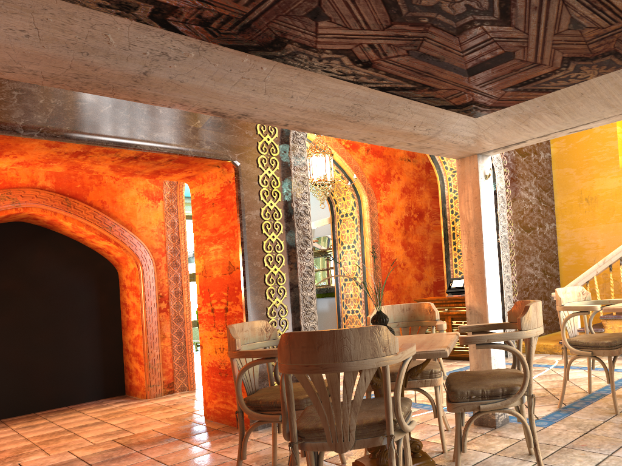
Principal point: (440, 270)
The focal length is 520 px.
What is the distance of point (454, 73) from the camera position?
118 inches

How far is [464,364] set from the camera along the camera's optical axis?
26.4ft

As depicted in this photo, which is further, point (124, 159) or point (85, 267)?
point (85, 267)

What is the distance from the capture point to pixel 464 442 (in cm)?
326

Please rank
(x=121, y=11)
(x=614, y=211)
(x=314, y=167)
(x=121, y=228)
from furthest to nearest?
(x=614, y=211) > (x=314, y=167) > (x=121, y=228) > (x=121, y=11)

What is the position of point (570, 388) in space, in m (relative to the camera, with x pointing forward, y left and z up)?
(5.87, -1.56, -1.35)

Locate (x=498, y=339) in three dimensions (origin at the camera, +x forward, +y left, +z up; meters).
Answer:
(3.21, -0.40, -0.43)

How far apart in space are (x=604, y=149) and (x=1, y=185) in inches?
350

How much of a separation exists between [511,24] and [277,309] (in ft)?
12.8

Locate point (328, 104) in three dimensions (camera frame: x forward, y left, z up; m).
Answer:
(3.15, 0.67, 1.01)

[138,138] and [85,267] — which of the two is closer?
[138,138]

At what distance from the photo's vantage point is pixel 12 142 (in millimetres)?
4033

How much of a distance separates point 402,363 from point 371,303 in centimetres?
779

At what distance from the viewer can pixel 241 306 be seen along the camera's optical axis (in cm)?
523

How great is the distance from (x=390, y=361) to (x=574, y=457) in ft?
6.16

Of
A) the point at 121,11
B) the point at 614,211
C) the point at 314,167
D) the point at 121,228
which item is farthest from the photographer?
the point at 614,211

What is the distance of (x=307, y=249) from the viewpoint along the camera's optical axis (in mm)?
5632

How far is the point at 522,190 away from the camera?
9145 millimetres

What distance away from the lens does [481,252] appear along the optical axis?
4651 millimetres

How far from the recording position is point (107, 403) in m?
7.29

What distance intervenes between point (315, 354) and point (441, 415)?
1.85 meters

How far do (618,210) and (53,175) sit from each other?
8542 millimetres

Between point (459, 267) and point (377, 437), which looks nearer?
point (377, 437)
